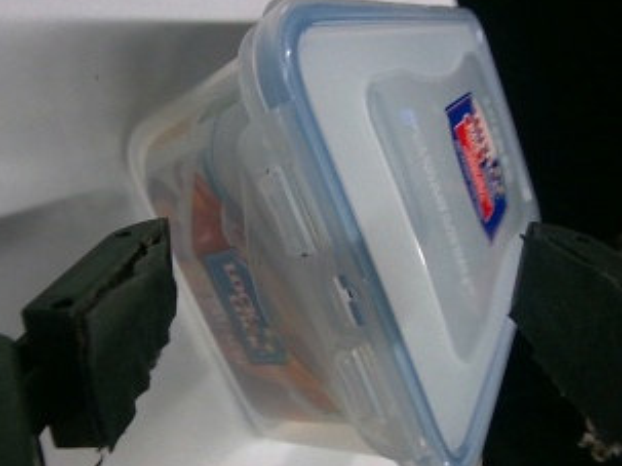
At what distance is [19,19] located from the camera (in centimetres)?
11.4

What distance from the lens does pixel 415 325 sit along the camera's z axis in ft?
0.356

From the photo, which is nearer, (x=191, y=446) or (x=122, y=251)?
(x=122, y=251)

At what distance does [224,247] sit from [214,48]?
9.3 centimetres

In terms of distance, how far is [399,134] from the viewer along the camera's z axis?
121 mm

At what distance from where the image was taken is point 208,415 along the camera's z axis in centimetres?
13.4

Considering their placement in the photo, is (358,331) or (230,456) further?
(230,456)

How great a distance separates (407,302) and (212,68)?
0.115 metres

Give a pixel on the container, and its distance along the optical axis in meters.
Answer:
(403, 191), 0.116 meters

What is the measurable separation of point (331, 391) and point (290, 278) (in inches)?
1.37

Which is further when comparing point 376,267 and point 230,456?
point 230,456

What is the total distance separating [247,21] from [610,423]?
0.185 m

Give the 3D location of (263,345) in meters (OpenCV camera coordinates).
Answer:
(-0.013, 0.032, 0.126)

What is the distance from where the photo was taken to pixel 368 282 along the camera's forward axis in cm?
9.7

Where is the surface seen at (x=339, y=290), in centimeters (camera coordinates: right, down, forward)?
(0.6, 1.3, 9.9)

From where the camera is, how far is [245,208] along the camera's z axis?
0.106m

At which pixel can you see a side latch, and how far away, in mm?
[284, 202], 96 mm

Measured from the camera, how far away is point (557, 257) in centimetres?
8.2

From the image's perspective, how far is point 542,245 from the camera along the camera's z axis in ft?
0.279
